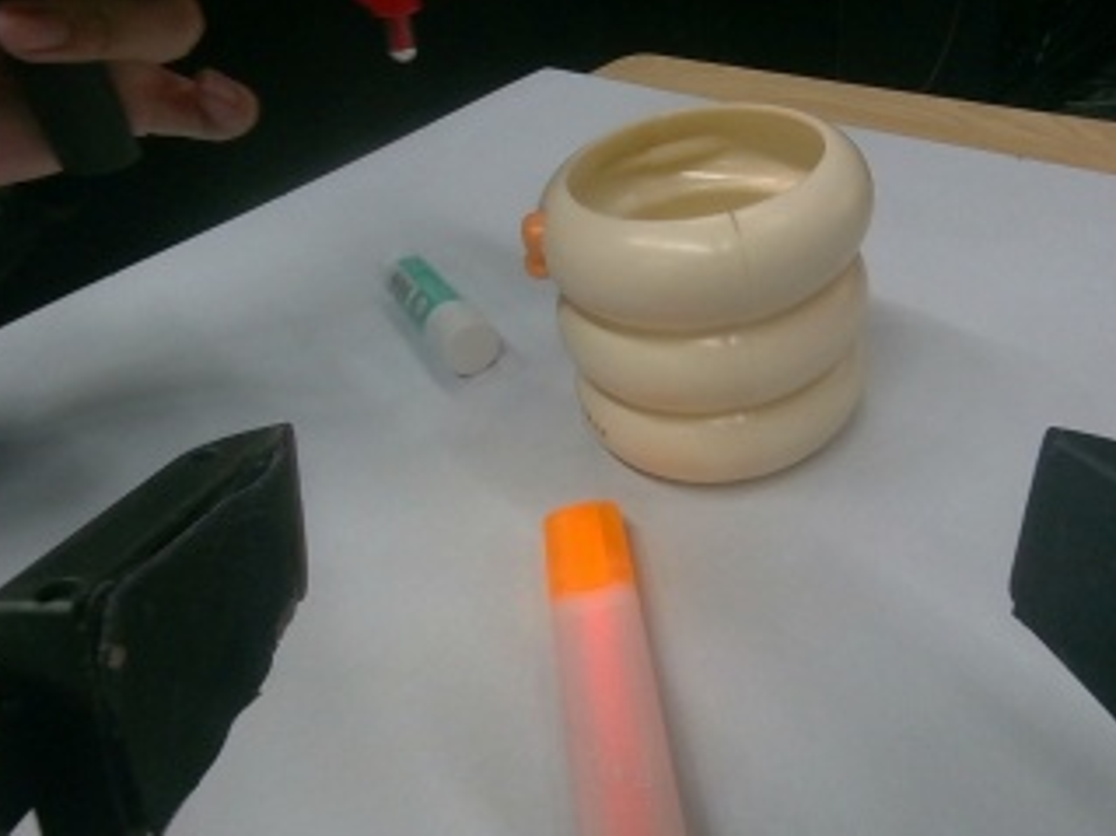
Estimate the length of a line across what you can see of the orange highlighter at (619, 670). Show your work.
Actual span ≈ 2.5 cm
Opposite edges: (560, 683), (652, 664)
Span in the image = √((652 - 560)² + (683 - 664)²) = 94 px
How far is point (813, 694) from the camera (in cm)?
20.1
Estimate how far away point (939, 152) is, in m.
0.401
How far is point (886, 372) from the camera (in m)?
0.286
